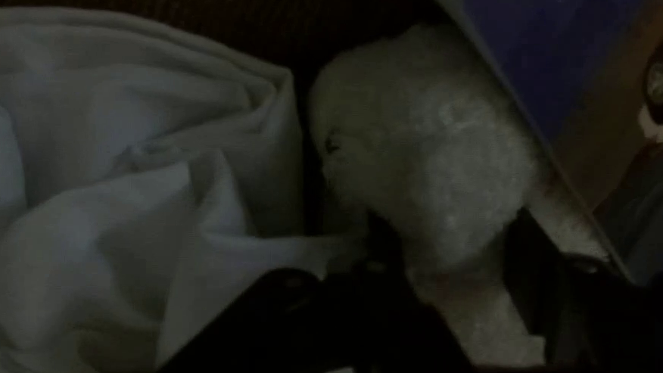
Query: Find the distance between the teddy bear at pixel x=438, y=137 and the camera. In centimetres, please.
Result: 14
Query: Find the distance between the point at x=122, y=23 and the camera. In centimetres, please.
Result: 16
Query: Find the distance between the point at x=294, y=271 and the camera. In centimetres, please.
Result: 12
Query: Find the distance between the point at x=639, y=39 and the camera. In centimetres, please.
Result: 16
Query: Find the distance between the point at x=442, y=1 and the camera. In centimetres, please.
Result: 13
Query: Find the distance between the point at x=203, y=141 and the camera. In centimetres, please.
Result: 16
